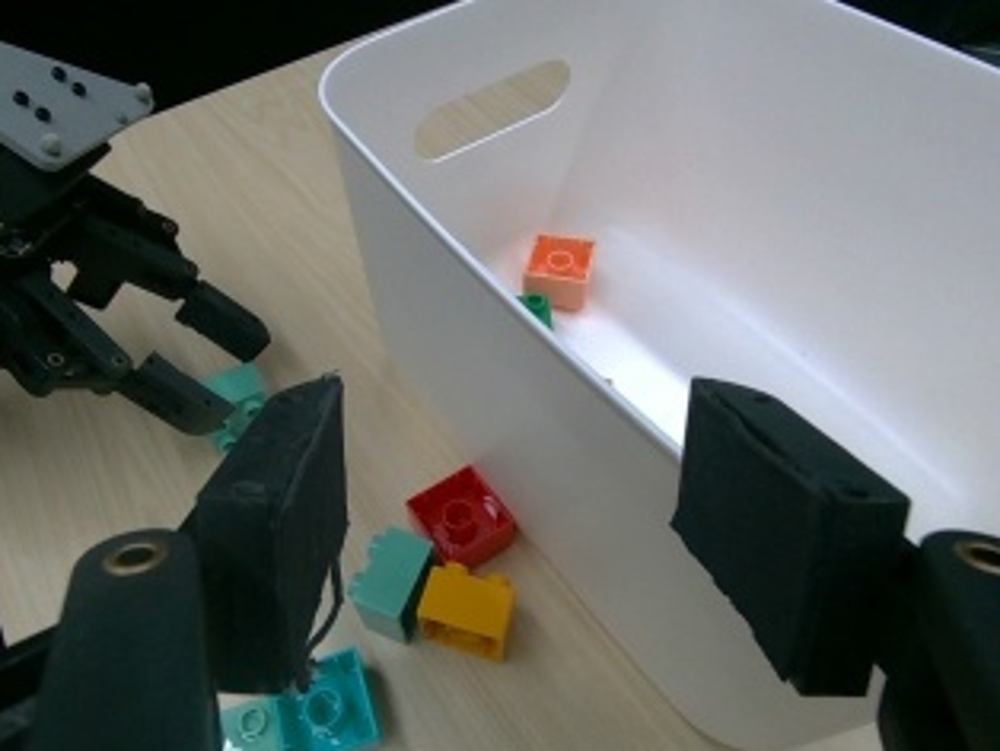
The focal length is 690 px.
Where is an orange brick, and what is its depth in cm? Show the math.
Location: (558, 272)
Opposite edges: (528, 268), (587, 277)
Size in the image = sqrt((587 - 528)^2 + (277 - 268)^2) = 60 px
True size: about 3.1 cm
Depth = focal length * true size / size in the image = 690 * 3.1 / 60 = 35.6 cm
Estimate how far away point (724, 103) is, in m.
0.301
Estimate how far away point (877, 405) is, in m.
0.302
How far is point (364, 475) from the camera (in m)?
0.311
